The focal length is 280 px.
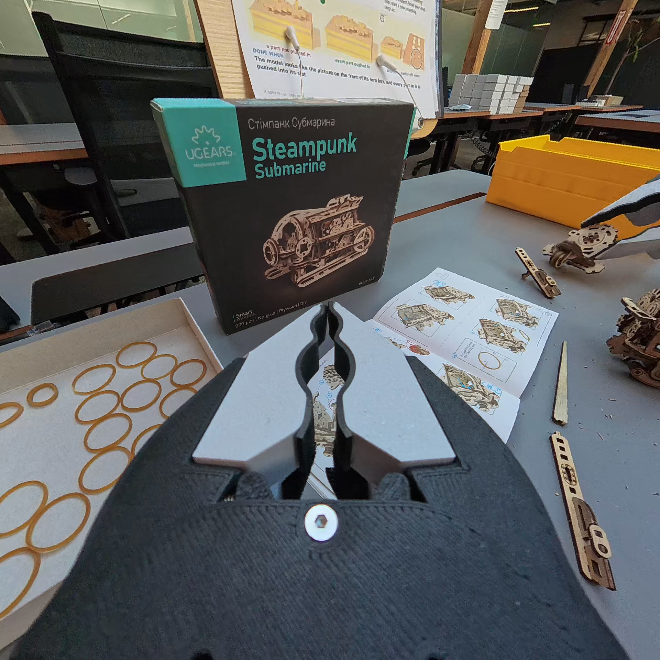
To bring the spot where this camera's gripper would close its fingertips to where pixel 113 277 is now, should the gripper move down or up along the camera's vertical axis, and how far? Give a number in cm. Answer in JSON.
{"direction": "up", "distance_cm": 4.8}

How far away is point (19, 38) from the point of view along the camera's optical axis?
2.298 m

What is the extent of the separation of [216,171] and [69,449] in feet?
0.667

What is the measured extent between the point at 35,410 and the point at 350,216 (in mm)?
288

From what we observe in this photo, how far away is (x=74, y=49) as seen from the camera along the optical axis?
71.9cm

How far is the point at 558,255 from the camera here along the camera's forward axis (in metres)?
0.347

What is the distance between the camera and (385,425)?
0.072 m

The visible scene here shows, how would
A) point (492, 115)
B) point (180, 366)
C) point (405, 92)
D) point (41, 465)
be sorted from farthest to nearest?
point (492, 115)
point (405, 92)
point (180, 366)
point (41, 465)

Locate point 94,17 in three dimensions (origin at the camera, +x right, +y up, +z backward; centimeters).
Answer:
(-206.9, 274.8, -243.1)

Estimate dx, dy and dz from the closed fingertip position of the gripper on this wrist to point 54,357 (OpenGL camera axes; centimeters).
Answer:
(-21.6, -3.6, -6.5)

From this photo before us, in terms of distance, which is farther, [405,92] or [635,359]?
[405,92]

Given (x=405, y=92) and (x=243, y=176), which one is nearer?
(x=243, y=176)

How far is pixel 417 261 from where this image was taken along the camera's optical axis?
1.246 ft

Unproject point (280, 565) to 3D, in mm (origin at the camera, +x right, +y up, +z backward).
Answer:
(-8, -38, -45)

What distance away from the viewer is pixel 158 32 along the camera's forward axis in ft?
8.721

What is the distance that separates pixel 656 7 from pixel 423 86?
8851mm

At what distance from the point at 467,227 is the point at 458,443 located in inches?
19.74

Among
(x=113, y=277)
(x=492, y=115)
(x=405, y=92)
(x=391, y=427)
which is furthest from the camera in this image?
(x=492, y=115)

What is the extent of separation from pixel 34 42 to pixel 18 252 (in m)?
2.069

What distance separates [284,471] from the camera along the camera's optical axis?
7.2cm

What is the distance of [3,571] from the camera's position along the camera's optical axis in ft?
0.445

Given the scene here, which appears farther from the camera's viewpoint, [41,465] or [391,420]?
[41,465]

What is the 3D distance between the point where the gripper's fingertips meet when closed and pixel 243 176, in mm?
111

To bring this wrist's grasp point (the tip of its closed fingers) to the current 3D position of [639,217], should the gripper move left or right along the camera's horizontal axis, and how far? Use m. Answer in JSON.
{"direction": "right", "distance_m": 0.391}

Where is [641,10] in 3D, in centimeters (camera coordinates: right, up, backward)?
(558.1, 572.3, -496.0)

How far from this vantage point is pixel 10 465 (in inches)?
6.74

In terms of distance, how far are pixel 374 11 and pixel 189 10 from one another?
152.31 inches
